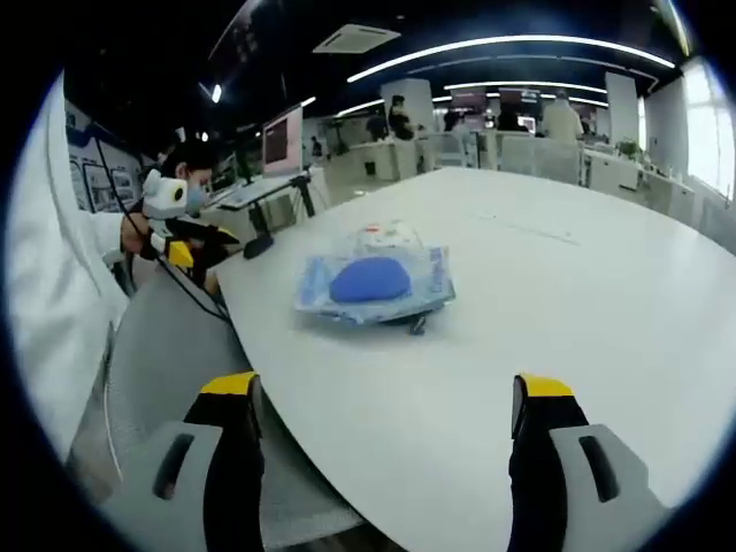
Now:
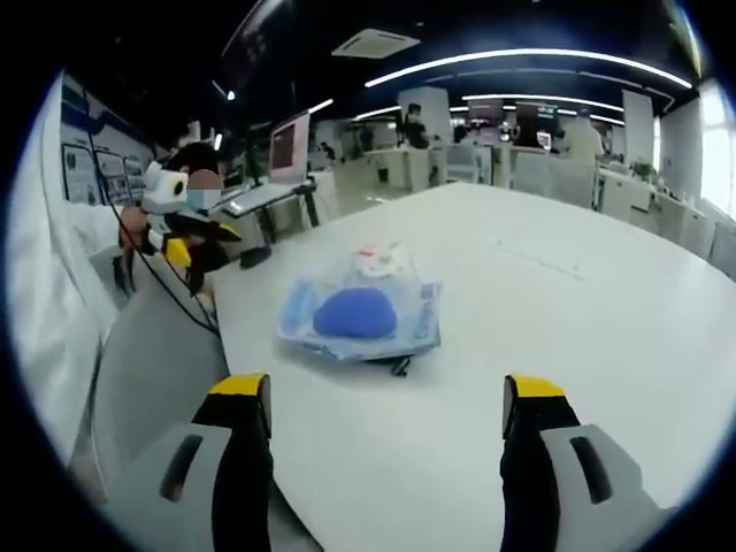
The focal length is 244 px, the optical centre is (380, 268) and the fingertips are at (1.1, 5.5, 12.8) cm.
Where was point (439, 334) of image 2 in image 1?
[453, 288]
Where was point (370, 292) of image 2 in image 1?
[381, 260]
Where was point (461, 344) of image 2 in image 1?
[471, 302]
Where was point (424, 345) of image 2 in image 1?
[440, 299]
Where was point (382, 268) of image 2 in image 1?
[389, 239]
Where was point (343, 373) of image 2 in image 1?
[360, 337]
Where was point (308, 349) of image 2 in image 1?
[327, 316]
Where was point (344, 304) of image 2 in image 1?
[358, 272]
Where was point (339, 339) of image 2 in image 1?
[356, 305]
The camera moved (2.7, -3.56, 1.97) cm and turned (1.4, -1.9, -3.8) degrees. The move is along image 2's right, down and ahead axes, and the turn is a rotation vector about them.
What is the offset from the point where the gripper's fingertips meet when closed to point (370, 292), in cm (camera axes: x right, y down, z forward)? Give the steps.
Match in image 1: (381, 260)
Lens distortion: small
Without the rotation = (381, 260) rotated by (-1.4, 1.9, 3.8) degrees = (389, 266)
Parallax in y = 266 - 292 = -26 px
Pixels from centre = 266 - 268 = -2 px
Depth = (focal length × move down - pixels from centre × move ahead) / parallax = (244 × (-3.56) - (-2) × 1.97) / (-26) = (-868.64 - (-3.94)) / (-26) = -864.7 / (-26) = 33.3 cm
Right of the camera = (x - centre x) × depth / focal length = (370 - 380) × 33.3 / 244 = -1.4 cm
Down from the camera = (y - centre y) × depth / focal length = (292 - 268) × 33.3 / 244 = 3.3 cm
From the fingertips = (right, down, depth) - fingertips = (-1.4, 3.3, 33.3) - (1.1, 5.5, 12.8) = (-2.5, -2.2, 20.5) cm
Would the fingertips close on that exact spot? no
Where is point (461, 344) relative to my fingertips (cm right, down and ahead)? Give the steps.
Match in image 1: (471, 302)
Lens distortion: too large to triangulate
Depth by eye ≈ 29.9 cm
Right of the camera ≈ 10.7 cm
Down from the camera ≈ 10.0 cm
From the fingertips = (right, down, depth) - fingertips = (10.7, 10.0, 29.9) - (1.1, 5.5, 12.8) = (9.6, 4.5, 17.1) cm
Would the fingertips close on that exact spot? no
